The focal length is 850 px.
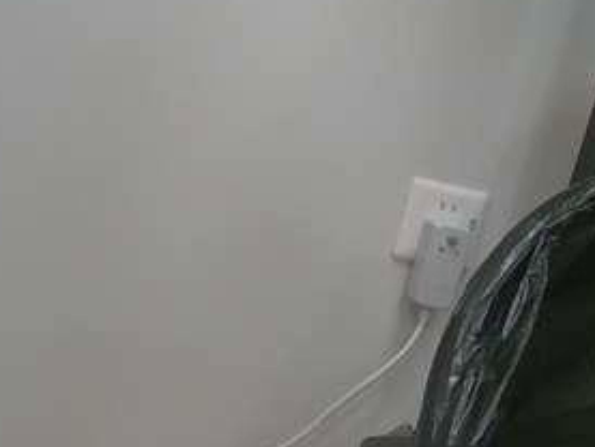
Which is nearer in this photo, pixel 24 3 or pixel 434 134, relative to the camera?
pixel 24 3

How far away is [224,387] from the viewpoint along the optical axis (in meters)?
0.862

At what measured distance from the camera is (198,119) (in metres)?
0.787

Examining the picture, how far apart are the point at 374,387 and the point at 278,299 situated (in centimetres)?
14.9

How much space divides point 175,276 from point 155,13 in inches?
9.50

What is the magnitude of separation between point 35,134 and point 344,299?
1.080 ft

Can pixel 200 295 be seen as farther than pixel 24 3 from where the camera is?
Yes

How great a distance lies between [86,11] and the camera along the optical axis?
0.747 meters

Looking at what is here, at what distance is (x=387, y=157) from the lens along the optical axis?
0.827 meters

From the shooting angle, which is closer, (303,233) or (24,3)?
(24,3)

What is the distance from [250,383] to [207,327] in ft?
0.251

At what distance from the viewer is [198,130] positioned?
2.591 ft

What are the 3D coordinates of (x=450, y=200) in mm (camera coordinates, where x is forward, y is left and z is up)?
(843, -154, 23)

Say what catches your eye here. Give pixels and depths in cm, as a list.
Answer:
- wall socket (443,235): 82.6 cm

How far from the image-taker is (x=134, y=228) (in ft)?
2.639

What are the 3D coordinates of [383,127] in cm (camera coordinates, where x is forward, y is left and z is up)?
(81.8, -8.4, 9.2)

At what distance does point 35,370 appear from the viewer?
82.5 centimetres

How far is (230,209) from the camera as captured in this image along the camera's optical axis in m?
0.814
